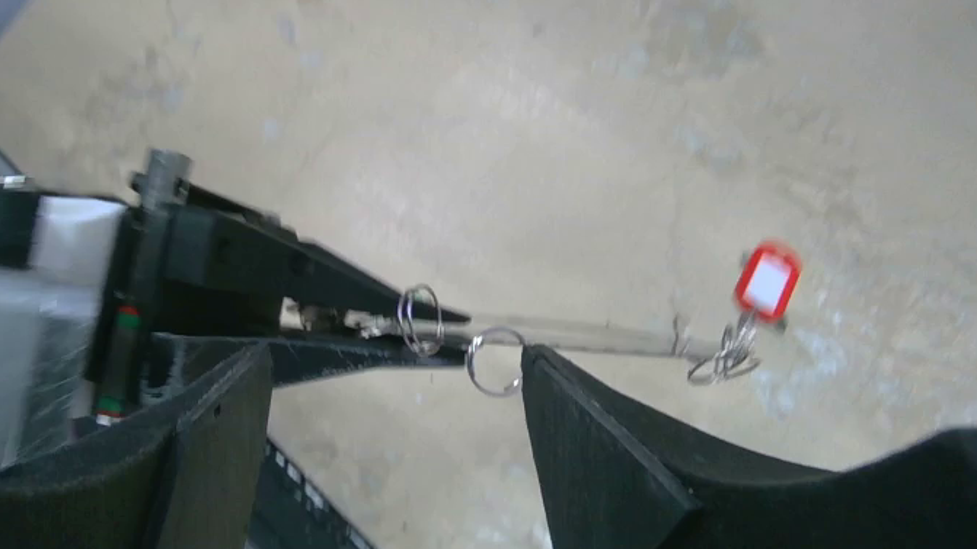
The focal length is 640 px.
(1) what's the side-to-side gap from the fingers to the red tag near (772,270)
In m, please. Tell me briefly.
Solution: 0.24 m right or so.
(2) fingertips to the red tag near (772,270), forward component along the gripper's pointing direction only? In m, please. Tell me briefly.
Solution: Looks like 0.17 m.
